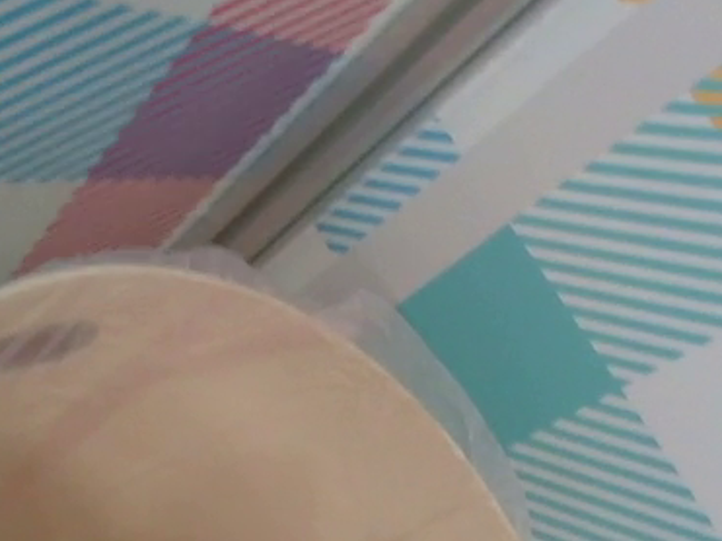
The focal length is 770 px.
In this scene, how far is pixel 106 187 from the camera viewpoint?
0.32m

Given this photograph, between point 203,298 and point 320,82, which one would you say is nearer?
point 203,298

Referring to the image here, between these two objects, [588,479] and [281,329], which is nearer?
[281,329]

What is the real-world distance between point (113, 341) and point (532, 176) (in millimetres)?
195

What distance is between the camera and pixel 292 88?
1.127 feet

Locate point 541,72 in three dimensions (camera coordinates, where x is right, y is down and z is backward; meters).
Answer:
(0.076, -0.083, -0.339)

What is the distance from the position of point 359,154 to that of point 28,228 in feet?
0.51

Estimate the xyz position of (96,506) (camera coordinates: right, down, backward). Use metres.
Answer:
(-0.121, 0.108, -0.334)

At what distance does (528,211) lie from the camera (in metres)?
0.35

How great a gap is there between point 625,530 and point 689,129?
0.17 metres

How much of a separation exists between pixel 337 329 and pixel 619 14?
0.560ft

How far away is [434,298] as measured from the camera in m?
0.38

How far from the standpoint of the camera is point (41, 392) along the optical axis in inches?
10.09

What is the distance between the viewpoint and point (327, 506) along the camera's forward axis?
1.040ft

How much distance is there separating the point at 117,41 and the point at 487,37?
0.16 meters

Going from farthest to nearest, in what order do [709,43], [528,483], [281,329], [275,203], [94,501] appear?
1. [275,203]
2. [528,483]
3. [94,501]
4. [709,43]
5. [281,329]

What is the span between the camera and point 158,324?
253 millimetres

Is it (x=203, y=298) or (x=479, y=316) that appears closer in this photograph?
(x=203, y=298)

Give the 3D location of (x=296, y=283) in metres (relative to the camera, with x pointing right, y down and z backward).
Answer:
(-0.035, 0.007, -0.415)

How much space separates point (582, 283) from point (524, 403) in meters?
0.06

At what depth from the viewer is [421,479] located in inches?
11.80

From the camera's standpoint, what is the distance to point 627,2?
320 mm

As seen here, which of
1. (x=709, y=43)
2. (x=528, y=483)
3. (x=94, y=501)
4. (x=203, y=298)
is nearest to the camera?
(x=203, y=298)
